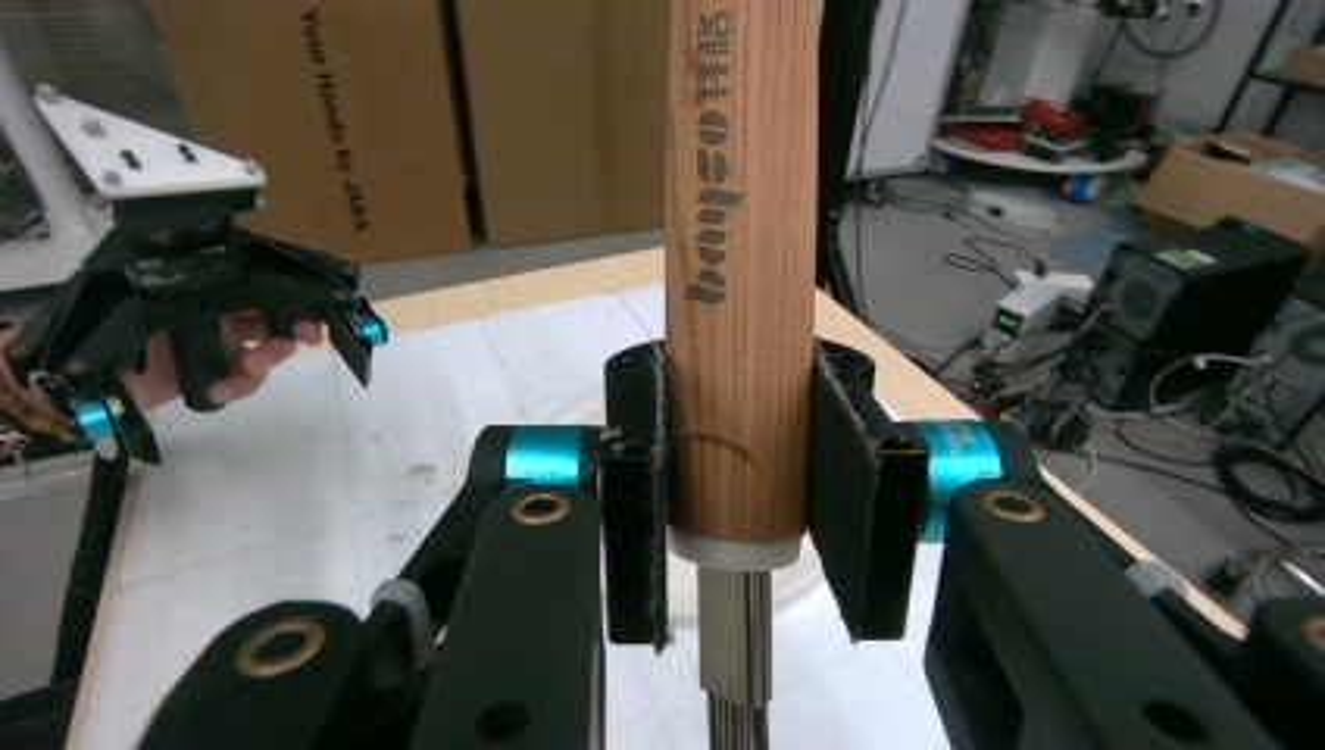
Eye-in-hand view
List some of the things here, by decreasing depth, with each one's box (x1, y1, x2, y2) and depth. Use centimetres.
brown cardboard box: [1138, 131, 1325, 269]; 208.0 cm
brown cardboard box: [456, 0, 669, 247]; 197.4 cm
brown cardboard box: [150, 0, 472, 262]; 179.3 cm
white power adapter: [981, 278, 1062, 366]; 159.3 cm
black computer tower: [1206, 269, 1325, 450]; 137.8 cm

